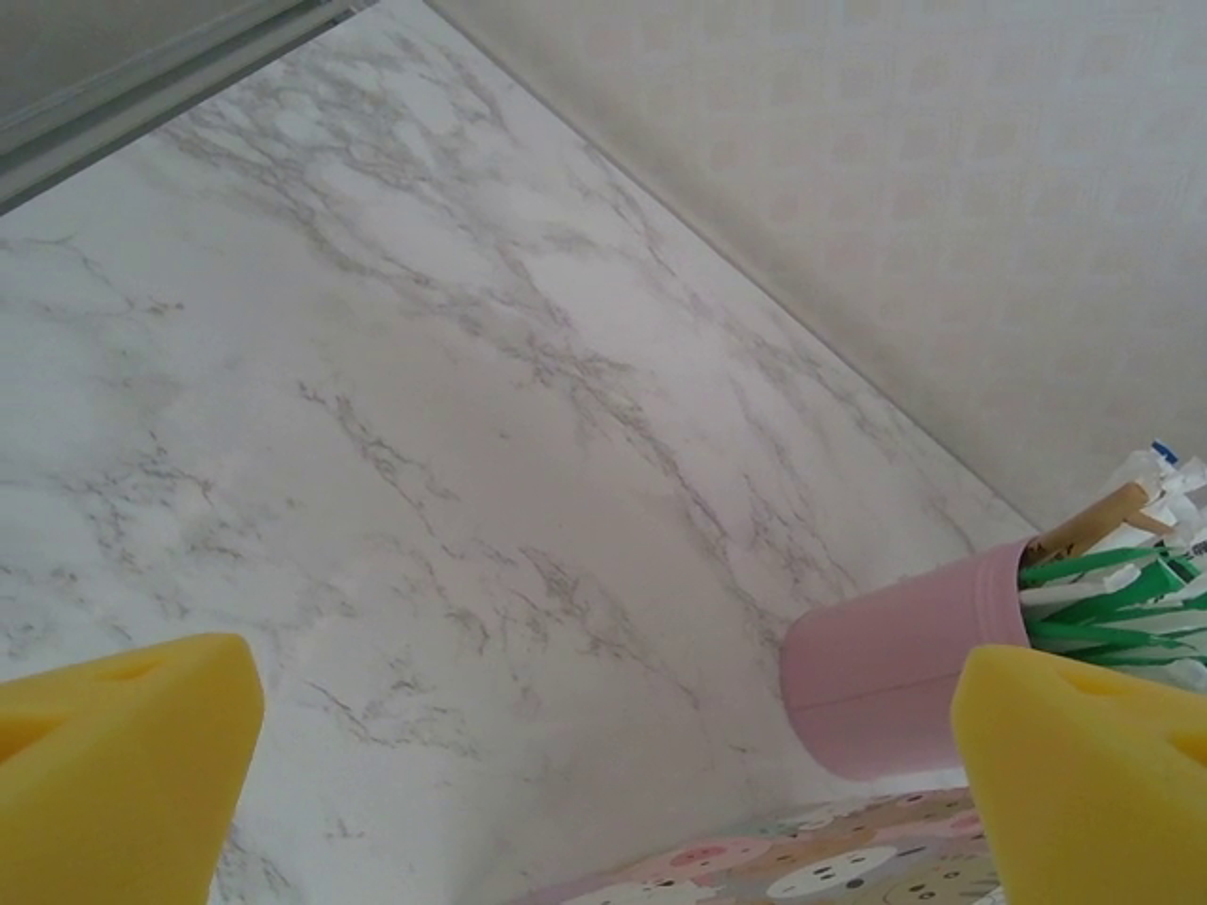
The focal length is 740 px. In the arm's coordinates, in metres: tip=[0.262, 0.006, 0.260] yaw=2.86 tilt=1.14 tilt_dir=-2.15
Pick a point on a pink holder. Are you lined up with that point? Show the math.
Pink holder: pixel (870, 664)
Spot straight below the gripper: (258, 811)
Error right in the image ≈ 0.281 m
Error up in the image ≈ 0.083 m
Image right, in the arm's axes = (cos(yaw), sin(yaw)) = (cos(2.86), sin(2.86)) = (-0.961, 0.278)
Image up, in the arm's axes = (-sin(yaw), cos(yaw)) = (-0.278, -0.961)
Move = error right · image right + error up · image up = 0.281 · (-0.961, 0.278) + 0.083 · (-0.278, -0.961) = (-0.293, -0.002) m
Target = tip + move = (0.262, 0.006) + (-0.293, -0.002) = (-0.031, 0.004) m
Length of the move = √((-0.293)² + (-0.002)²) = 0.293 m
Lined up (within 0.02 m)? 0.293 ≥ 0.02, so no
